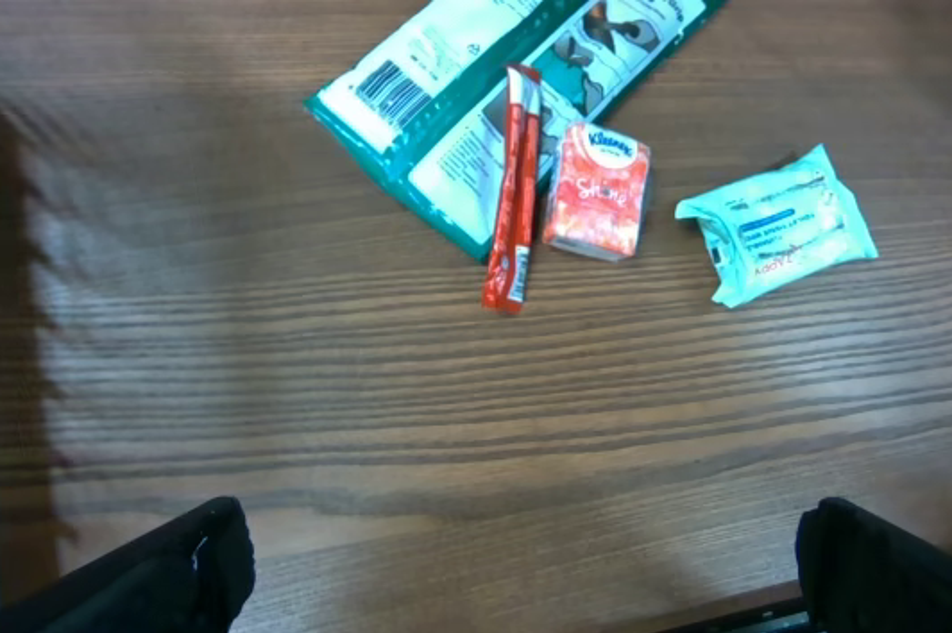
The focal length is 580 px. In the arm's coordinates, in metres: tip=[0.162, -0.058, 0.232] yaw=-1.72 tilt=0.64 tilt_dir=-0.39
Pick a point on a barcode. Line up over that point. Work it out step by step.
Barcode: at (380, 84)
Where the gripper would land: (456, 447)
Offset right in the picture ≈ -0.051 m
Offset up in the picture ≈ 0.213 m
Picture right, in the arm's axes = (cos(yaw), sin(yaw)) = (cos(-1.72), sin(-1.72)) = (-0.149, -0.989)
Picture up, in the arm's axes = (-sin(yaw), cos(yaw)) = (0.989, -0.149)
Move = offset right × picture right + offset up × picture up = -0.051 × (-0.149, -0.989) + 0.213 × (0.989, -0.149) = (0.218, 0.019) m
Target = tip + move = (0.162, -0.058) + (0.218, 0.019) = (0.380, -0.039) m
Length of the move = √(0.218² + 0.019²) = 0.219 m
Lined up to begin with (within 0.02 m)? 0.219 ≥ 0.02, so no
